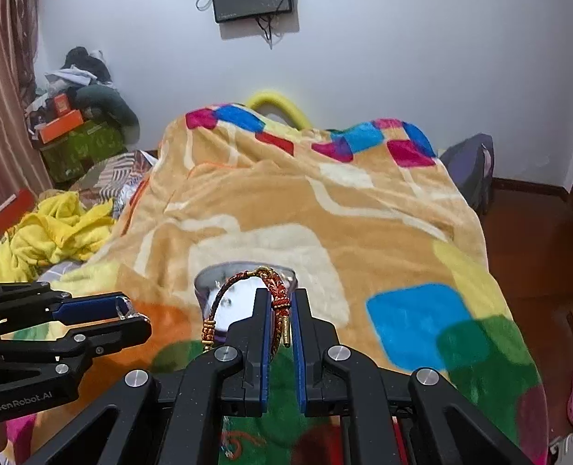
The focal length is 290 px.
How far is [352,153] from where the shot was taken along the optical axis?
2.435 ft

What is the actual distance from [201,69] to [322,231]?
1450mm

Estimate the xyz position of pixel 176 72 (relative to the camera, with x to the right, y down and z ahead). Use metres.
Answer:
(-0.633, -0.930, 1.387)

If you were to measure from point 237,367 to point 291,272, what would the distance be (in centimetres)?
20.2

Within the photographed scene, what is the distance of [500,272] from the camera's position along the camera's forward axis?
0.983 m

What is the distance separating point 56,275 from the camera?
1.644 feet

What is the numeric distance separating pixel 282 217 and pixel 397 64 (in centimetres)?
128.8

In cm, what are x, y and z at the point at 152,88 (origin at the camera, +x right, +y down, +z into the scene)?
(-82.1, -89.0, 146.3)

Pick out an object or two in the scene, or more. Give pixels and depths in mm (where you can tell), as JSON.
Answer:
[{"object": "small red bead strand", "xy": [237, 451]}, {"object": "red braided bracelet", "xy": [208, 329]}, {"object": "tin", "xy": [203, 280], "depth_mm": 281}]

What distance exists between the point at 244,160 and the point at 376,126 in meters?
0.395

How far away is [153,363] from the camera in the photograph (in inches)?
8.44

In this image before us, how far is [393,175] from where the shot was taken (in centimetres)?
63.8

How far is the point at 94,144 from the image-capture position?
1.404 m

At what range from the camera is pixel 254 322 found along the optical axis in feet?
0.315

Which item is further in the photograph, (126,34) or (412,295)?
(126,34)

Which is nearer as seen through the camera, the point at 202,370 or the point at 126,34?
the point at 202,370

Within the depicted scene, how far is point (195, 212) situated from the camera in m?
0.419

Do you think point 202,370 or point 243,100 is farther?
point 243,100
